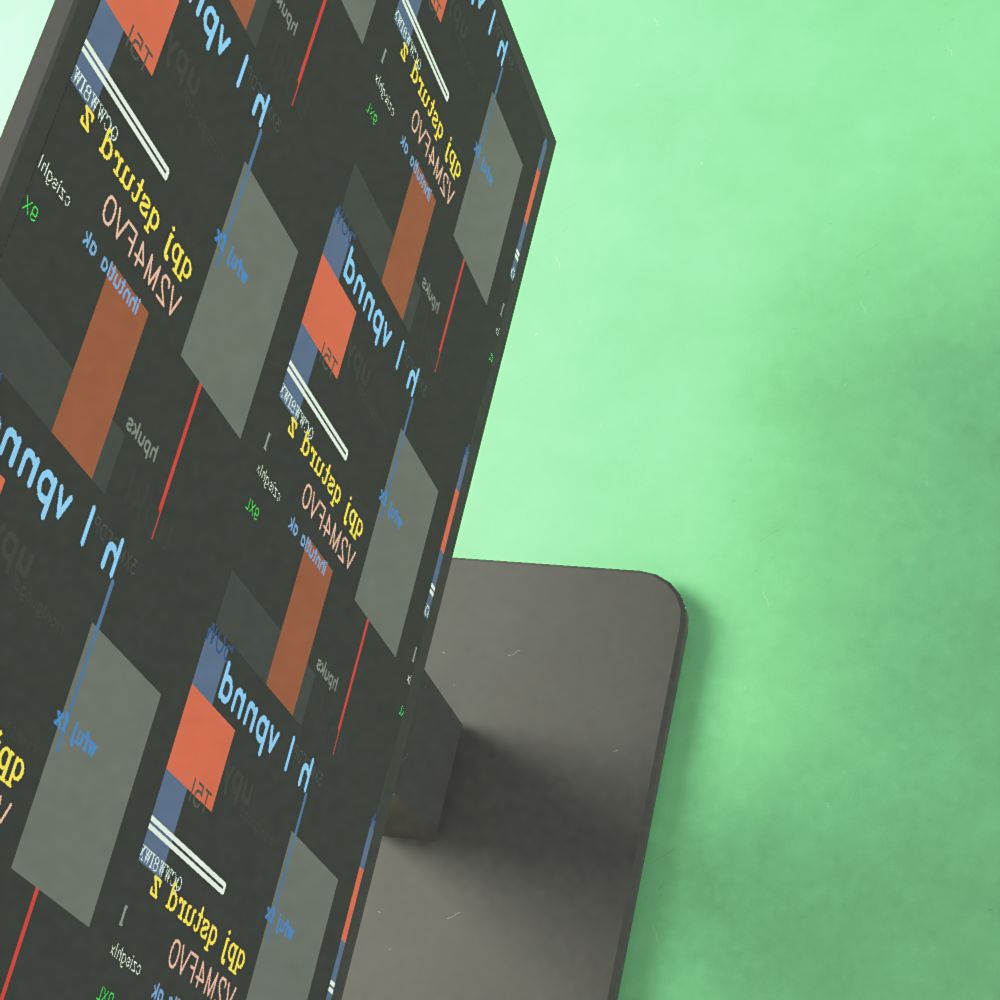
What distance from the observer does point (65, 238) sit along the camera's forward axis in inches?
23.16

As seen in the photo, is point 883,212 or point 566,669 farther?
point 883,212

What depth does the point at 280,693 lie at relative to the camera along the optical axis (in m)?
0.736

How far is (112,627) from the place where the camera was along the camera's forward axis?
0.625 metres

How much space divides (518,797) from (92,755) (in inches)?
12.83

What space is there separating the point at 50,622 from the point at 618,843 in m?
0.363

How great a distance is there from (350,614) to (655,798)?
0.187 metres

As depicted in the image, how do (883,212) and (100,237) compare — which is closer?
(100,237)

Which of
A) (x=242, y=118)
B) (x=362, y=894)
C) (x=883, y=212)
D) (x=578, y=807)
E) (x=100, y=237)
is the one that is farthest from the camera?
(x=883, y=212)

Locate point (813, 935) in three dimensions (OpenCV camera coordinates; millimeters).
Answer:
(126, 175, 860)

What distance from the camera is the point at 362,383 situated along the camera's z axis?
78.8cm

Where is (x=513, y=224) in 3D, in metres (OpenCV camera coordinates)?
(0.006, -0.120, 0.934)

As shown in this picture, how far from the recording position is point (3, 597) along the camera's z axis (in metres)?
0.569

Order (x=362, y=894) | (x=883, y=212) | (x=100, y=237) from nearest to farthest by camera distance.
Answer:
(x=100, y=237), (x=362, y=894), (x=883, y=212)

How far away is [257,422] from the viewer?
0.707m

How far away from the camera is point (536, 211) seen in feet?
3.162

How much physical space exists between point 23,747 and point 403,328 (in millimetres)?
289

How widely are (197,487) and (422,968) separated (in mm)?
301

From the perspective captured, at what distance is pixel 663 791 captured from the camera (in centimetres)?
90.9

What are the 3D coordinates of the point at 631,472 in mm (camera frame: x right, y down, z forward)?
(61, -13, 992)

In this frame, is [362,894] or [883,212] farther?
[883,212]

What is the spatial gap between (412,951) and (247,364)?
30.7 cm

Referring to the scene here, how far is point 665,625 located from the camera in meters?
0.936
